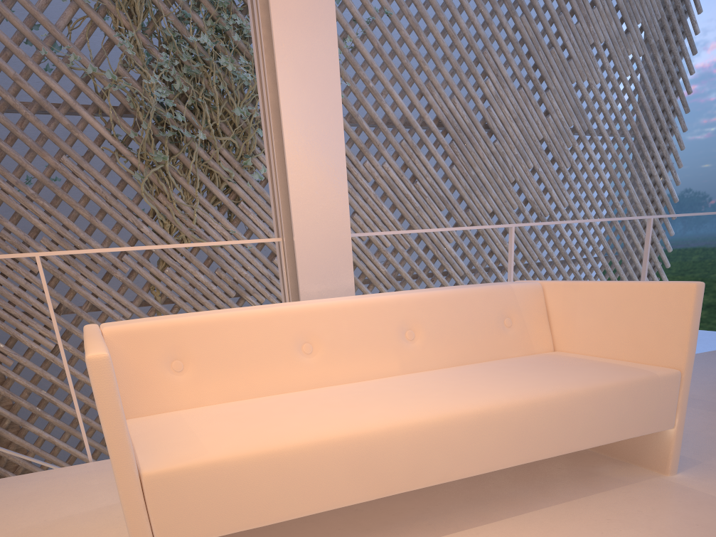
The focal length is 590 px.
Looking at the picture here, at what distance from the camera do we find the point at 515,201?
13.2ft

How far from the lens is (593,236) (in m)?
4.48

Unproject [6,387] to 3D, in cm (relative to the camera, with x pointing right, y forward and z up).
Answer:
(-155, 260, -49)

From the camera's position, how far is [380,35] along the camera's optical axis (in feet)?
16.3

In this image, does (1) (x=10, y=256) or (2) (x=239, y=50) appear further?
(2) (x=239, y=50)

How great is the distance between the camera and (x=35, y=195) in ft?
8.83

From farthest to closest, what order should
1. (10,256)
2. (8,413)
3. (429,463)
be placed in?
(8,413), (10,256), (429,463)

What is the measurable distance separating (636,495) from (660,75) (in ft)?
14.3

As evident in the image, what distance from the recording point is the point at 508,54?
13.0 feet

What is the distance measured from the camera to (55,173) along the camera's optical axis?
4081 millimetres

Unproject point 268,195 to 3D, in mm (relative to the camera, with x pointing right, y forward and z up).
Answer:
(-435, 3203, 320)

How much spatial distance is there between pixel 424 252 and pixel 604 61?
1.73 meters

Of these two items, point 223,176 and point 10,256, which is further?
point 223,176

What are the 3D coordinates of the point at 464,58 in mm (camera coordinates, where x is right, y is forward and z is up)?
(576, 3823, 1041)

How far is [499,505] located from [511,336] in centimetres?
44

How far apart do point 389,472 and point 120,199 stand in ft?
7.80

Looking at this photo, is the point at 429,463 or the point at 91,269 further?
the point at 91,269

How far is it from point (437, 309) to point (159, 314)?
200 centimetres

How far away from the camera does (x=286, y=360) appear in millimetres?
1116

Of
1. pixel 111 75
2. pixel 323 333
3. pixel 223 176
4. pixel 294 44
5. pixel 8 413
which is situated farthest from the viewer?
pixel 223 176

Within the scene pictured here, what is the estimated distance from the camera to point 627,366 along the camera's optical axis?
42.8 inches

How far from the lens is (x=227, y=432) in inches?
31.8

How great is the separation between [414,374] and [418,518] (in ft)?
0.97
